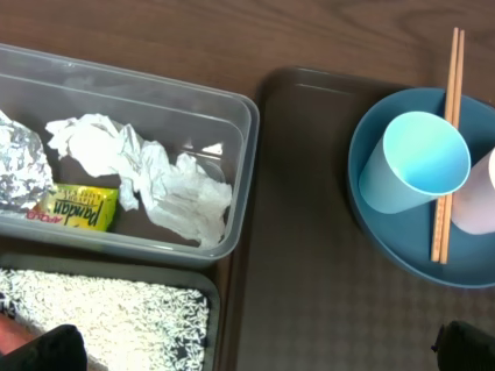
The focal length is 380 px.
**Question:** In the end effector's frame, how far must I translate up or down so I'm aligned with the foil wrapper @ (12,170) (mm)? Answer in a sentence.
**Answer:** The up/down offset of the foil wrapper @ (12,170) from the tool axis, in the gripper's own frame, is 41 mm down.

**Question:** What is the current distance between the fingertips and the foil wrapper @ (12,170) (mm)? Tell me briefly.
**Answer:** Estimated at 322 mm.

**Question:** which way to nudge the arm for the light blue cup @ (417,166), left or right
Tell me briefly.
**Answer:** Right.

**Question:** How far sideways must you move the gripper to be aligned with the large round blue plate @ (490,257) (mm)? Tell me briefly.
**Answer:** Looks like 223 mm to the right.

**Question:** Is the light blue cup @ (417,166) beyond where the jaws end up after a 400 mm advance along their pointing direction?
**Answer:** nope

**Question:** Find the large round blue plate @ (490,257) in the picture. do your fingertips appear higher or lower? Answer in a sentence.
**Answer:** In the picture, the fingertips appear lower than the large round blue plate @ (490,257).

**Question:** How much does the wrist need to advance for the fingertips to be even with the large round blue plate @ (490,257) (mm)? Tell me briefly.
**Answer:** 234 mm ahead.

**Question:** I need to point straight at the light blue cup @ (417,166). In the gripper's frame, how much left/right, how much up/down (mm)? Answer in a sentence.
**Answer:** Move 151 mm to the right and 50 mm down.

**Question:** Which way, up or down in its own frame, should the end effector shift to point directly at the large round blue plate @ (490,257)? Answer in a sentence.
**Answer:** It's down.

